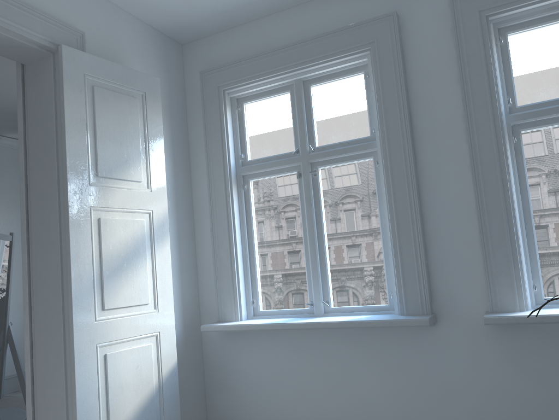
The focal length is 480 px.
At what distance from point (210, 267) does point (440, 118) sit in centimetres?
180

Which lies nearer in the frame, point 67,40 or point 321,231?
point 67,40

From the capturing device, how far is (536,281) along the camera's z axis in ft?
8.46

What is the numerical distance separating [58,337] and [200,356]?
3.82 feet

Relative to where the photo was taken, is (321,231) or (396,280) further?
(321,231)

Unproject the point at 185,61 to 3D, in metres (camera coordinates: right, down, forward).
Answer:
(-0.71, -1.18, 3.64)

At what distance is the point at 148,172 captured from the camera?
292 centimetres

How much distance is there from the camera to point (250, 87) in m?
3.37

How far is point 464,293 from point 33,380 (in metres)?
2.36

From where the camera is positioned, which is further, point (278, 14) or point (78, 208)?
point (278, 14)

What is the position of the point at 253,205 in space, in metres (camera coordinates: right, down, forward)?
(-0.18, -0.09, 3.40)

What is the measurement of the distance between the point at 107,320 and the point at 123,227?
52 centimetres

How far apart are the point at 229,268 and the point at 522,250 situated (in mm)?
1787

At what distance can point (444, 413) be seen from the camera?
2692mm

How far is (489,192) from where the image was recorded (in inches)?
102

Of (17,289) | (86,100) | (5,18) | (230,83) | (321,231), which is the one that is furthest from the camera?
(17,289)

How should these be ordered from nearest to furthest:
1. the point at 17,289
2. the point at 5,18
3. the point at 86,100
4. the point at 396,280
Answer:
the point at 5,18 → the point at 86,100 → the point at 396,280 → the point at 17,289

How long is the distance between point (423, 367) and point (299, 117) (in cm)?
173

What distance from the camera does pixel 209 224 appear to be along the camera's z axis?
3458mm

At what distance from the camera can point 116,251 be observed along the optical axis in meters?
2.67

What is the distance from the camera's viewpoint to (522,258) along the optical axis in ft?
8.42

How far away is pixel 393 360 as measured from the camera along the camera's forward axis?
2.83m

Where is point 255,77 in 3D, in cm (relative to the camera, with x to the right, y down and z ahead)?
(-16, -96, 329)
